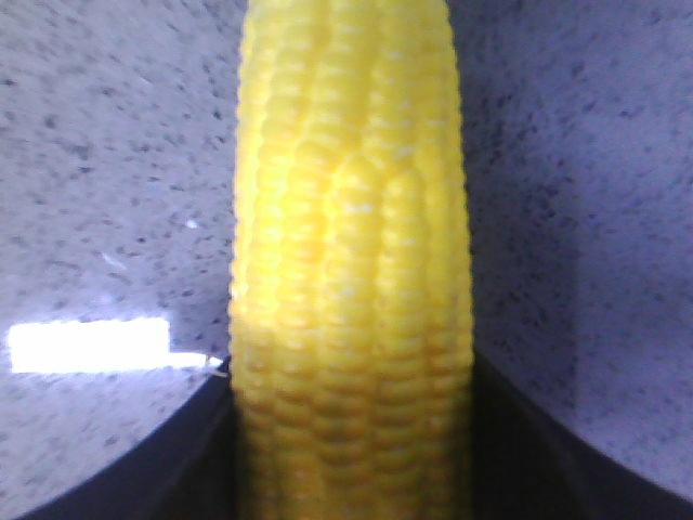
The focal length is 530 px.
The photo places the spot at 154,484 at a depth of 6.9 centimetres.
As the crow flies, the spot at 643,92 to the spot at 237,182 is 11.4 centimetres.
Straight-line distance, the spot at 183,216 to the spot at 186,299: 2.3 centimetres.
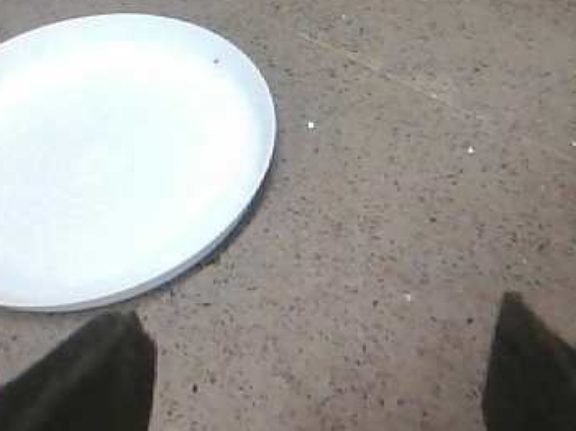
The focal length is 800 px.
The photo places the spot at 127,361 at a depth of 11.0 centimetres.
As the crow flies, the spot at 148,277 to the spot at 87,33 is 16.6 centimetres.
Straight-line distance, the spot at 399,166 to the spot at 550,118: 8.1 centimetres.
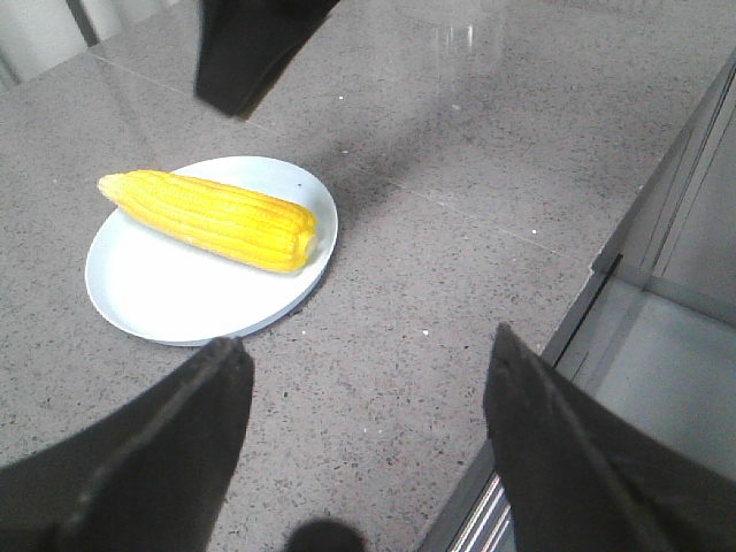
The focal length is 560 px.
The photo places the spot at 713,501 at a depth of 6.5 centimetres.
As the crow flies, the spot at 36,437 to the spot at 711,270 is 124.0 centimetres.
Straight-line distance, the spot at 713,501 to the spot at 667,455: 1.0 centimetres.
